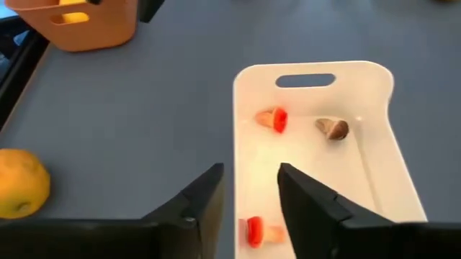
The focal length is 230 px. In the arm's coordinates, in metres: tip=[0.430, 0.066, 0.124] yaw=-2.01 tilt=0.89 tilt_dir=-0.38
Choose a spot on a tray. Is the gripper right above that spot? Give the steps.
Tray: pixel (356, 164)
Where the gripper would land: (254, 217)
Offset right in the picture ≈ 0.109 m
Offset up in the picture ≈ 0.055 m
Picture right, in the arm's axes = (cos(yaw), sin(yaw)) = (cos(-2.01), sin(-2.01)) = (-0.425, -0.905)
Picture up, in the arm's axes = (-sin(yaw), cos(yaw)) = (0.905, -0.425)
Move = offset right · picture right + offset up · picture up = 0.109 · (-0.425, -0.905) + 0.055 · (0.905, -0.425) = (0.003, -0.122) m
Target = tip + move = (0.430, 0.066) + (0.003, -0.122) = (0.433, -0.056) m
Length of the move = √(0.003² + (-0.122)²) = 0.122 m
Lined up (within 0.02 m)? 0.122 ≥ 0.02, so no
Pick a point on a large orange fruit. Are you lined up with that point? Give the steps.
Large orange fruit: pixel (24, 176)
Where the gripper would land: (254, 217)
Offset right in the picture ≈ -0.209 m
Offset up in the picture ≈ 0.034 m
Picture right, in the arm's axes = (cos(yaw), sin(yaw)) = (cos(-2.01), sin(-2.01)) = (-0.425, -0.905)
Picture up, in the arm's axes = (-sin(yaw), cos(yaw)) = (0.905, -0.425)
Move = offset right · picture right + offset up · picture up = -0.209 · (-0.425, -0.905) + 0.034 · (0.905, -0.425) = (0.120, 0.175) m
Target = tip + move = (0.430, 0.066) + (0.120, 0.175) = (0.550, 0.241) m
Length of the move = √(0.120² + 0.175²) = 0.212 m
Lined up (within 0.02 m)? 0.212 ≥ 0.02, so no
